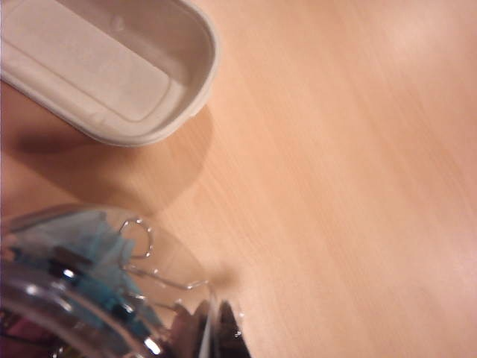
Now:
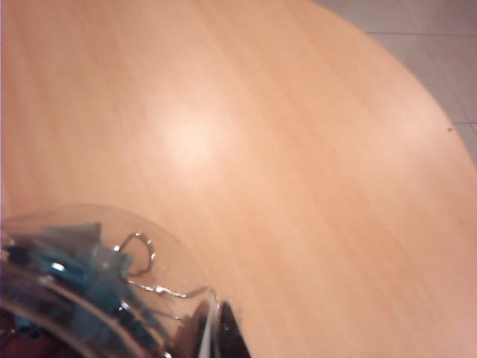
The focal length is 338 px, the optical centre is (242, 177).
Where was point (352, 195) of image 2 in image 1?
[398, 93]
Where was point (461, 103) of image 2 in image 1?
out of view
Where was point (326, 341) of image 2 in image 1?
[359, 266]
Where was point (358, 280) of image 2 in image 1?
[399, 197]
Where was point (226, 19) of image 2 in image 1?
out of view
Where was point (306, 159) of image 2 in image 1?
[343, 42]
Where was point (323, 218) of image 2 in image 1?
[362, 122]
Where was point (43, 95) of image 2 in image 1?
out of view
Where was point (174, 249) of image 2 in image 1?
[173, 157]
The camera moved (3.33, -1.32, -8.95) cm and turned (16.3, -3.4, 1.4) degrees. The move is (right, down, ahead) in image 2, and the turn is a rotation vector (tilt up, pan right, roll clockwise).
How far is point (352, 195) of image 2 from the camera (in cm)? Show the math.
Same point in image 1: (398, 93)
Lens distortion: small
With the camera's turn undone = (398, 93) rotated by (-16.3, 3.4, -1.4) degrees = (417, 186)
Shift in x = 417 - 352 = 65 px
Pixels from centre = 417 - 242 = 175 px
Depth = (focal length · move right - pixels from centre · move ahead) / shift = (338 · 3.33 - 175 · (-8.95)) / 65 = (1125.54 - (-1566.25)) / 65 = 2691.79 / 65 = 41.4 cm
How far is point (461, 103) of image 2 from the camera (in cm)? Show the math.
Same point in image 1: out of view, so can't triangulate
Depth ≈ 180.5 cm
